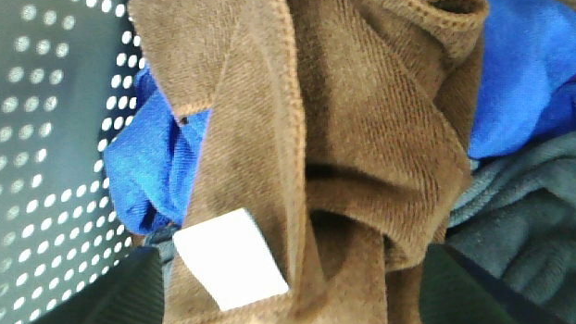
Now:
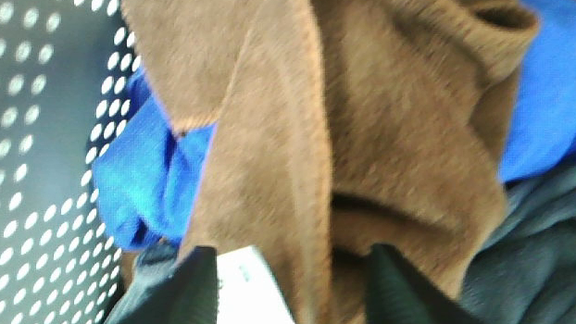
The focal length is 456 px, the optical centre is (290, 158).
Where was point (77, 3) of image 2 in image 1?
[89, 5]
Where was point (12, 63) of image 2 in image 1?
[34, 57]
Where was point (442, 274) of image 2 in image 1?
[410, 229]
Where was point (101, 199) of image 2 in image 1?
[112, 185]
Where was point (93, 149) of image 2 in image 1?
[105, 140]
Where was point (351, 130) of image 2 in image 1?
[328, 106]
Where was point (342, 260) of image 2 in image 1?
[325, 224]
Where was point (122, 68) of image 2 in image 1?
[130, 66]
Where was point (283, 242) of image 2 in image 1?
[273, 208]
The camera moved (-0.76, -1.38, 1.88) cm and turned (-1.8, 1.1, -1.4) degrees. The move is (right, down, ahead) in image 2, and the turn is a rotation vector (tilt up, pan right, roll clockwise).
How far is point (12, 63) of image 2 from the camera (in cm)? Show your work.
Match in image 1: (34, 57)
Lens distortion: small
Without the rotation = (34, 57) rotated by (1.8, -1.1, 1.4) degrees = (23, 34)
Disparity in y = 34 − 63 = -29 px
Pixels from centre = 34 − 158 = -124 px
Depth = (focal length × move down − pixels from centre × move ahead) ÷ disparity = (456 × (-1.38) − (-124) × 1.88) ÷ (-29) = (-629.28 − (-233.12)) ÷ (-29) = -396.16 ÷ (-29) = 13.7 cm
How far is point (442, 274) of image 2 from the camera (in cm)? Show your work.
Match in image 1: (410, 229)
Lens distortion: small
Without the rotation = (410, 229) rotated by (1.8, -1.1, 1.4) degrees = (399, 217)
Disparity in y = 217 − 274 = -57 px
Pixels from centre = 217 − 158 = 59 px
Depth = (focal length × move down − pixels from centre × move ahead) ÷ disparity = (456 × (-1.38) − 59 × 1.88) ÷ (-57) = (-629.28 − 110.92) ÷ (-57) = -740.2 ÷ (-57) = 13.0 cm
